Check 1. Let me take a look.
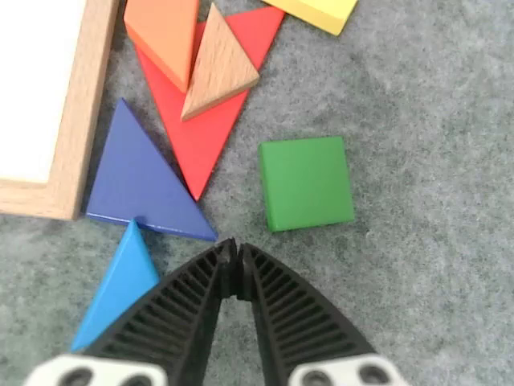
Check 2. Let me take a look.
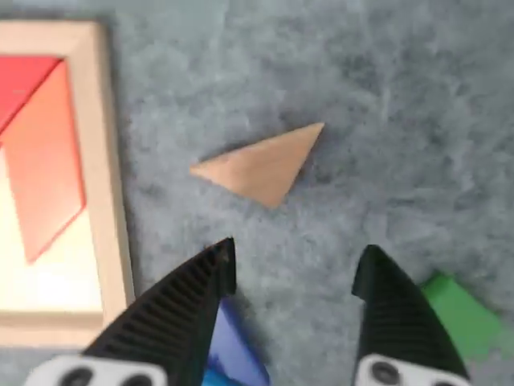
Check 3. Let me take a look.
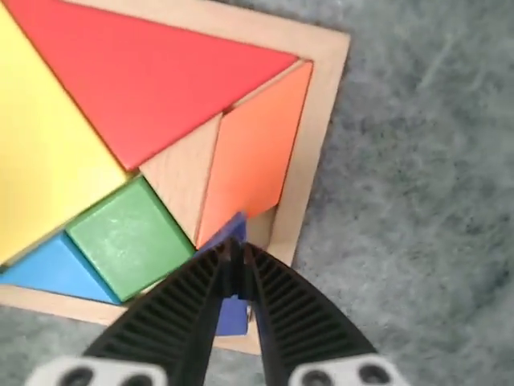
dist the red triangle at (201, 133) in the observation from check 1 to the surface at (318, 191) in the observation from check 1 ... 2 inches
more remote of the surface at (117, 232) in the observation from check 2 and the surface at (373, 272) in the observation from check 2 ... the surface at (117, 232) in the observation from check 2
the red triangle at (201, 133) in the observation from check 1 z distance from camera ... 5 inches
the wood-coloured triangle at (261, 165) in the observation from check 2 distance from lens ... 5 inches
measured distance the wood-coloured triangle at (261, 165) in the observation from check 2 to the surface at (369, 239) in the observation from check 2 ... 2 inches
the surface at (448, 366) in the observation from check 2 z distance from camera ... 3 inches
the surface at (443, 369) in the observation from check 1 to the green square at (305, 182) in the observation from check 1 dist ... 4 inches
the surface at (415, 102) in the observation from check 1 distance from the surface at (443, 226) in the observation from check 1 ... 2 inches
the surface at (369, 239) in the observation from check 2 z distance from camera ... 5 inches
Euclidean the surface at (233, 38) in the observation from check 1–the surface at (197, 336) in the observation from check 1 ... 4 inches
